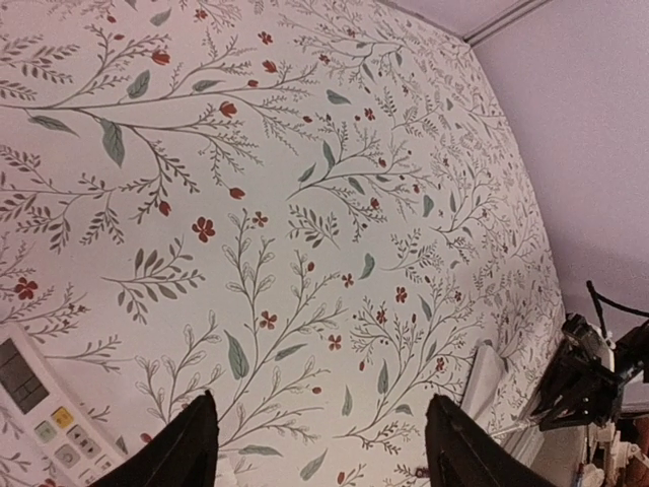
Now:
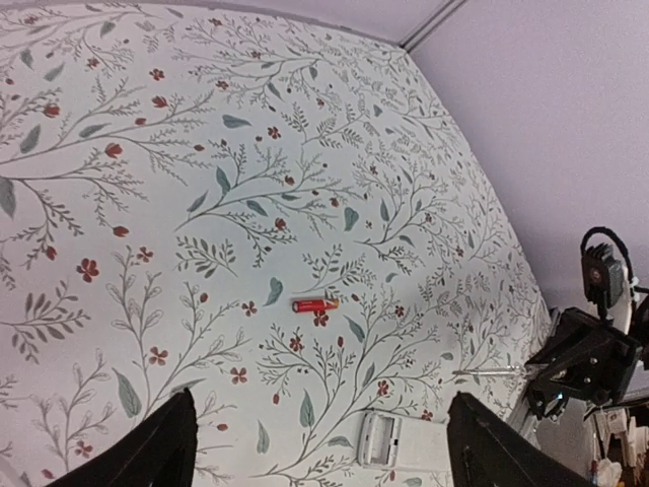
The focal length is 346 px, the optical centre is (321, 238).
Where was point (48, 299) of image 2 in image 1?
[160, 257]
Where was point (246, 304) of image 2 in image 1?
[345, 276]
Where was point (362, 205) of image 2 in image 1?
[437, 194]
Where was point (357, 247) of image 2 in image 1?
[431, 233]
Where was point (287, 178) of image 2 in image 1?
[380, 160]
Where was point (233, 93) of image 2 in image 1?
[334, 69]
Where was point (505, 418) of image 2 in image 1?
[521, 407]
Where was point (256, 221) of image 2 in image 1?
[355, 198]
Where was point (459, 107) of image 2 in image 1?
[513, 109]
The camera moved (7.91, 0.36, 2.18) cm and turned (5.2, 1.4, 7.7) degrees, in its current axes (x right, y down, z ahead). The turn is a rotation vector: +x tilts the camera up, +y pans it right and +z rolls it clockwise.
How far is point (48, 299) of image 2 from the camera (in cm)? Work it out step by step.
Same point in image 1: (160, 257)
Lens distortion: too large to triangulate
Estimated depth ~ 18.2 cm
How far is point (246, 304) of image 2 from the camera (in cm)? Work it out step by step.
Same point in image 1: (345, 276)
Lens distortion: small
Without the rotation = (345, 276) rotated by (-5.2, -1.4, -7.7) degrees = (344, 305)
Shift in x = 344 - 246 = 98 px
Pixels from centre = 344 - 321 = 23 px
Depth = (focal length * move right - pixels from centre * move ahead) / shift = (346 * 7.91 - 23 * 2.18) / 98 = (2736.86 - 50.14) / 98 = 2686.72 / 98 = 27.4 cm
